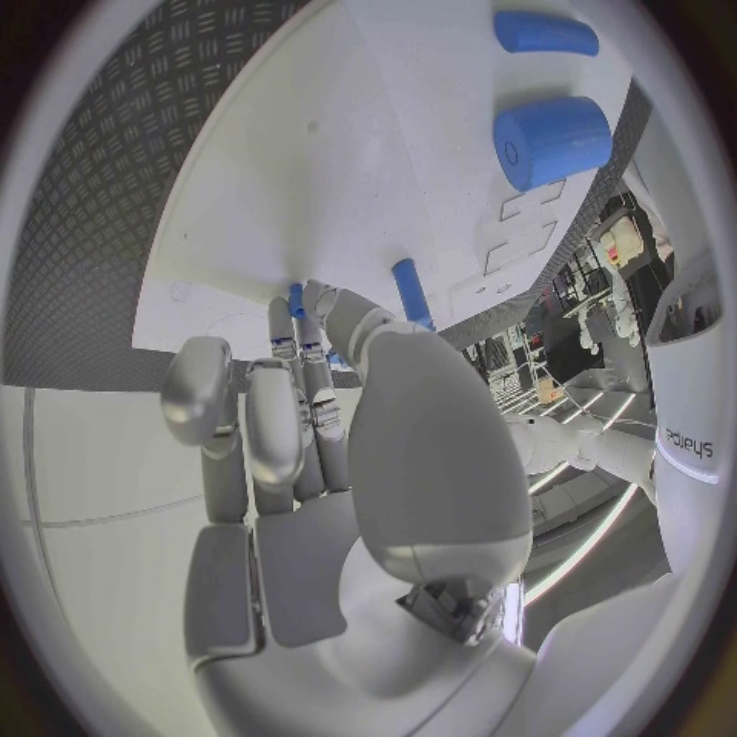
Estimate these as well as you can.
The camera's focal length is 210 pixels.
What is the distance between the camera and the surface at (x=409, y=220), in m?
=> Somewhere near 0.114 m.
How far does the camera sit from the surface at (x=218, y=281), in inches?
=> Approximately 4.2 in.
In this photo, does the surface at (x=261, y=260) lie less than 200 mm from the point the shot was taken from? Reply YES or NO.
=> YES
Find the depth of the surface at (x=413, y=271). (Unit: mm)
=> Estimated at 138 mm.
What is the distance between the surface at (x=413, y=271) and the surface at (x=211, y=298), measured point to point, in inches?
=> ~5.7 in
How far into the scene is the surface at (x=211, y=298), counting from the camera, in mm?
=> The depth is 120 mm.
